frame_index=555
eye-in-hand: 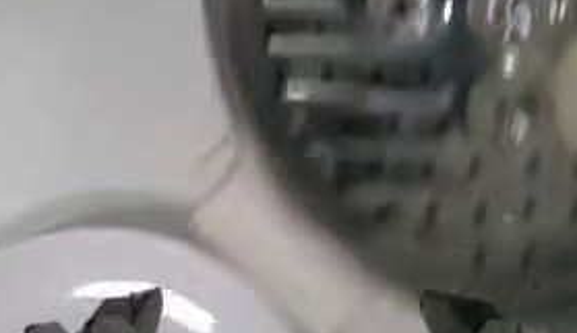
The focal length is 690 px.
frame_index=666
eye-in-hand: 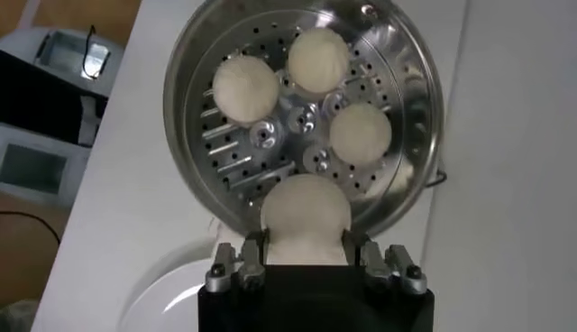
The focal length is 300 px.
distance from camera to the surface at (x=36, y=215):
44.1 inches
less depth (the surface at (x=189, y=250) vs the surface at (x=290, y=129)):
the surface at (x=290, y=129)
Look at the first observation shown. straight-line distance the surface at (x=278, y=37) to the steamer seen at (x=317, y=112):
1.6 inches
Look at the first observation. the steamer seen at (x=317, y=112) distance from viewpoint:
13.5 inches
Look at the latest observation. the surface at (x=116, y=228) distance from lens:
18.3 inches
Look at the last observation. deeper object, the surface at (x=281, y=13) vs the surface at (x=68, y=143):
the surface at (x=68, y=143)
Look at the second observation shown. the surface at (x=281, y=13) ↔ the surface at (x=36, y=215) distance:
49.8 inches
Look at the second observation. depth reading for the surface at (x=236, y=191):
14.0 inches
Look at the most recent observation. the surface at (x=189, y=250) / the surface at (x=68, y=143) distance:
29.0 inches
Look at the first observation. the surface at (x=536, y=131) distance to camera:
13.7 inches
